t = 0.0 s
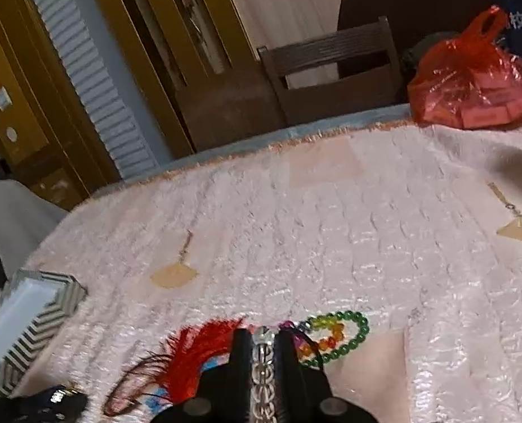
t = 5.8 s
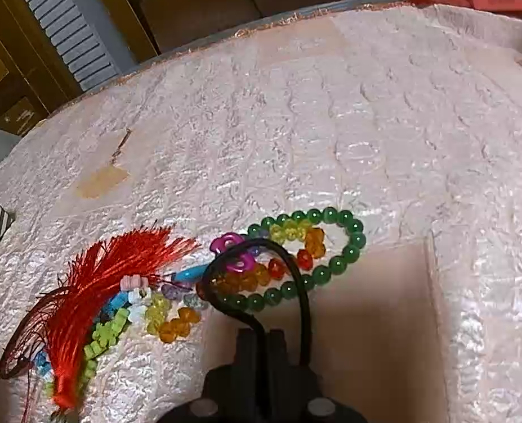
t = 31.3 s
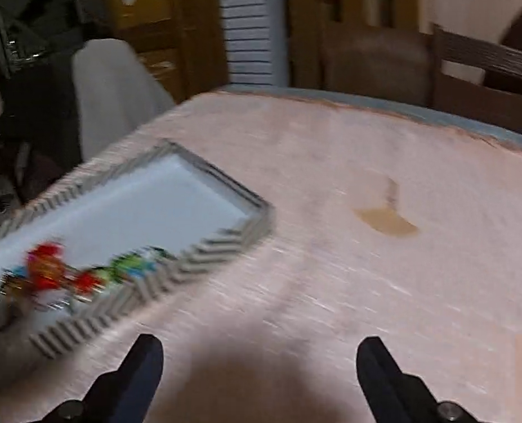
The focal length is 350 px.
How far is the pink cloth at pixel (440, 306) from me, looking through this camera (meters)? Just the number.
0.261
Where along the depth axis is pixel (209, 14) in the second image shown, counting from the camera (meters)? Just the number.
0.886
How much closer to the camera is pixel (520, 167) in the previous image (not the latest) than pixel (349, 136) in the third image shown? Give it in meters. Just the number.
0.391
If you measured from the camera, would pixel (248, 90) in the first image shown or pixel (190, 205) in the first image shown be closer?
pixel (190, 205) in the first image shown
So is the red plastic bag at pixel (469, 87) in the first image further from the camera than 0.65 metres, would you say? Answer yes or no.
No.
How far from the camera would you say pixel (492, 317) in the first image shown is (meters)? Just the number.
0.198
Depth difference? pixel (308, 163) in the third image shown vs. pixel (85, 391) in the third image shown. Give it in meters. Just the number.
0.250
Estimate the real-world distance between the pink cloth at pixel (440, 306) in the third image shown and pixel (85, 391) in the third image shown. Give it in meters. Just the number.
0.303
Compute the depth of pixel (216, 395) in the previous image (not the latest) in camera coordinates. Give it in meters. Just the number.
0.081
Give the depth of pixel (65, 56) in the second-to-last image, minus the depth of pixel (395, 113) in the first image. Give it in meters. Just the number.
0.457
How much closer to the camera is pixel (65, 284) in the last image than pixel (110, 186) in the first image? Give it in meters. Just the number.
0.525
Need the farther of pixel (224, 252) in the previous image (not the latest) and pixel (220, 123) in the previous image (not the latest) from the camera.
pixel (220, 123) in the previous image (not the latest)
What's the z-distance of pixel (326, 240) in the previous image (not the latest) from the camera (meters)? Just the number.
0.149
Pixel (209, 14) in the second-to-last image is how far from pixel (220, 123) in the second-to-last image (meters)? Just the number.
0.807
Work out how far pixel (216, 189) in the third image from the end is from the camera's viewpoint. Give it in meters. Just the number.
0.551
